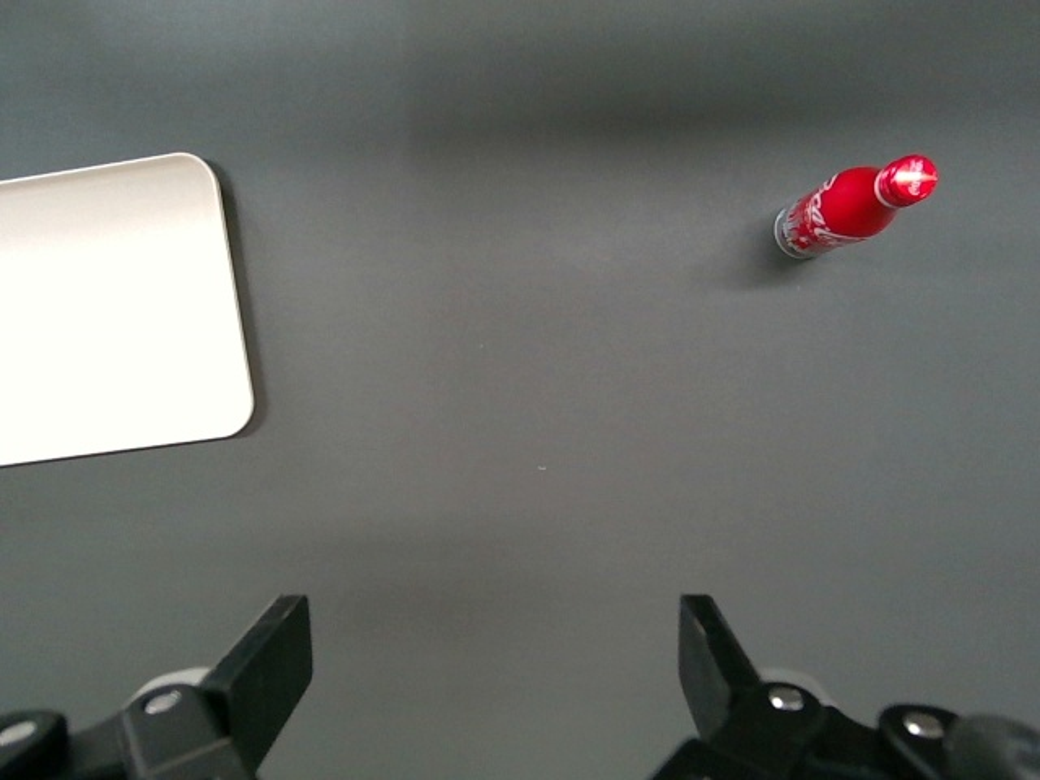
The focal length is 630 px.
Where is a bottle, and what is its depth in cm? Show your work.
Position in the image: (857, 202)
Endpoints: (840, 172), (871, 234)
Apparent size = √((871 - 840)² + (234 - 172)²) = 69 px
Physical size ≈ 4.9 cm
Depth = focal length × physical size / apparent size = 630 × 4.9 / 69 = 44.7 cm
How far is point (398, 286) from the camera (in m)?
0.579
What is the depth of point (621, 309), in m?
0.568
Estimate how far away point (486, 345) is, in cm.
57.8
